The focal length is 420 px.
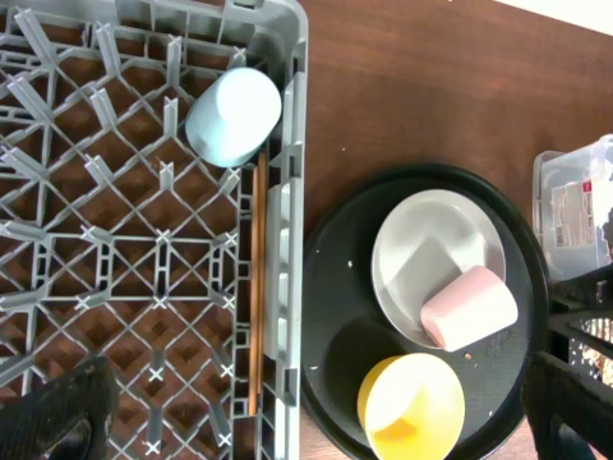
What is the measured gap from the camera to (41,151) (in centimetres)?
38.0

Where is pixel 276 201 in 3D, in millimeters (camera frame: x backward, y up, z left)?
(-396, 27, 28)

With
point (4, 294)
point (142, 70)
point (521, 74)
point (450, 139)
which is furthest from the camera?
point (521, 74)

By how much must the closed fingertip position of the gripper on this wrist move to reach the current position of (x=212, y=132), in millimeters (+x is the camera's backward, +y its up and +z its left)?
(-264, 118, 83)

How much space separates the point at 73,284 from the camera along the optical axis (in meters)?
0.378

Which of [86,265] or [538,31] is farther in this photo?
[538,31]

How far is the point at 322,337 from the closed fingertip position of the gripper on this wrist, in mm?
366

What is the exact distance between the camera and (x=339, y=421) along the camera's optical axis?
17.64 inches

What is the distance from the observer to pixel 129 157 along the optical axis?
0.404m

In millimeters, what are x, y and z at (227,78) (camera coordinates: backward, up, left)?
(-339, 123, 63)

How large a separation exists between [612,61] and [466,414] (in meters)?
0.602

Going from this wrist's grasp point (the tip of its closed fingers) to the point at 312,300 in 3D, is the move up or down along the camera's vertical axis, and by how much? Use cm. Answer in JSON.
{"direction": "down", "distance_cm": 4.3}

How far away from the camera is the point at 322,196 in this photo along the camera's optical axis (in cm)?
47.0

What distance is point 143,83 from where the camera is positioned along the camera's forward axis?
0.413 meters

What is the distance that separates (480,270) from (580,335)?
0.124m

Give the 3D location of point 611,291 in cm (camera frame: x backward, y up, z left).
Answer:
(-39.7, -6.2, -30.4)

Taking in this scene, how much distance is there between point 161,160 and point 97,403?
1.164 ft

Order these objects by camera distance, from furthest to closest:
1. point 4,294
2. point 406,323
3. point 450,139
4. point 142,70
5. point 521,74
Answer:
1. point 521,74
2. point 450,139
3. point 406,323
4. point 142,70
5. point 4,294

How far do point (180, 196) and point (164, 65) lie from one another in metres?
0.130

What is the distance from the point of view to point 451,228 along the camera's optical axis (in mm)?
512

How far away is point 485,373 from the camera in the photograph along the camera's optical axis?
0.511m

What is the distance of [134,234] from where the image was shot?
0.397 m

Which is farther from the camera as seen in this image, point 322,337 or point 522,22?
point 522,22

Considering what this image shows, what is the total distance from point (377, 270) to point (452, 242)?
0.382 ft

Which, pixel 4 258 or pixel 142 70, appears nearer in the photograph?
pixel 4 258

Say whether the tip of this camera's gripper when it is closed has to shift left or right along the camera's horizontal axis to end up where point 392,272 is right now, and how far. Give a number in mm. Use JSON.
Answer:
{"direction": "right", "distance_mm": 98}

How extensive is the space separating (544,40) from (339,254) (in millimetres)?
468
